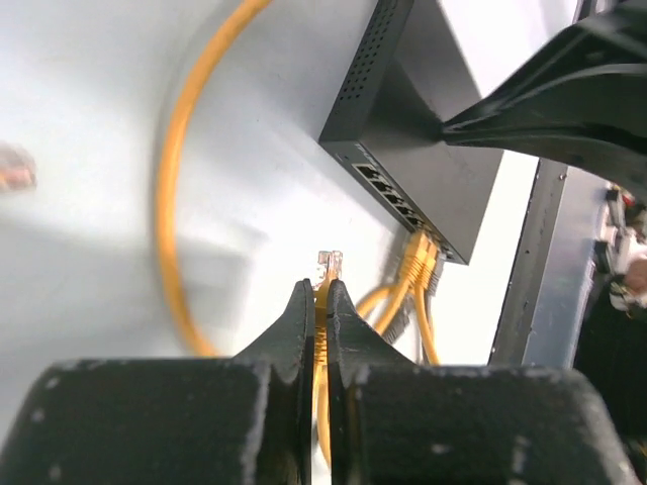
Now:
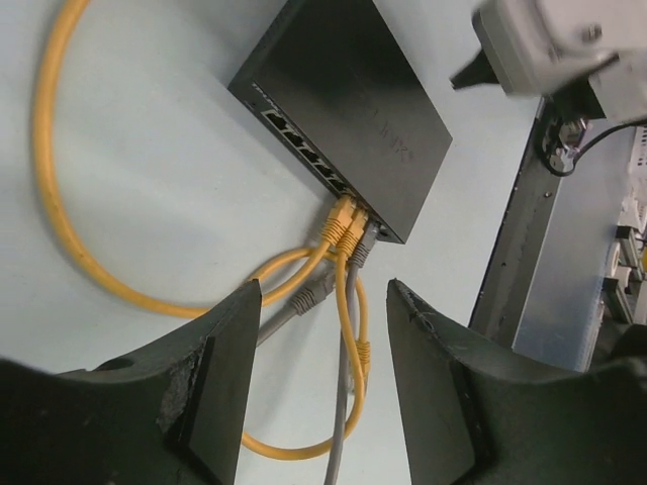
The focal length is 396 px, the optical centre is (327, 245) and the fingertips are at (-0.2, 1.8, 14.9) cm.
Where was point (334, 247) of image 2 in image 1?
[412, 282]
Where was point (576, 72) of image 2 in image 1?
out of view
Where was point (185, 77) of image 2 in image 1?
[281, 139]
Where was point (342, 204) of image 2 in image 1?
[417, 239]
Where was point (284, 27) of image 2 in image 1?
[379, 79]
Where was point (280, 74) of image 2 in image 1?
[377, 127]
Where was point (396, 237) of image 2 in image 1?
[461, 259]
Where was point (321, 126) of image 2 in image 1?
[409, 170]
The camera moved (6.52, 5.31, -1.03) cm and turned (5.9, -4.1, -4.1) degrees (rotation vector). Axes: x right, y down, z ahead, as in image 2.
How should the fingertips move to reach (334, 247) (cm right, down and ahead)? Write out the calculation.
Match in image 1: (412, 282)
Lens distortion: small
Corrected for the turn = (412, 282) rotated by (-5.9, 4.1, 4.1) degrees = (439, 332)
Shift in x = 439 - 334 = 105 px
Pixels from centre = 439 - 327 = 112 px
Depth = (focal length * move right - pixels from centre * move ahead) / shift = (396 * 6.52 - 112 * (-1.03)) / 105 = (2581.92 - (-115.36)) / 105 = 2697.28 / 105 = 25.7 cm
Right of the camera = (x - centre x) * depth / focal length = (334 - 327) * 25.7 / 396 = 0.5 cm
Down from the camera = (y - centre y) * depth / focal length = (247 - 245) * 25.7 / 396 = 0.1 cm
Offset = (right, down, depth) - fingertips = (0.5, 0.1, 25.7) - (-0.2, 1.8, 14.9) = (0.7, -1.7, 10.8) cm
If I closed now, would that point be between the fingertips? no
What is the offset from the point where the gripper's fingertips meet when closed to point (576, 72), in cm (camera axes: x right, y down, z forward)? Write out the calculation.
Match in image 1: out of view, so can't triangulate
Estimated depth: about 13.2 cm
Right of the camera: about 8.4 cm
Down from the camera: about -5.9 cm
Offset = (right, down, depth) - fingertips = (8.4, -5.9, 13.2) - (-0.2, 1.8, 14.9) = (8.6, -7.7, -1.7) cm
If I closed now, would that point be between the fingertips? no
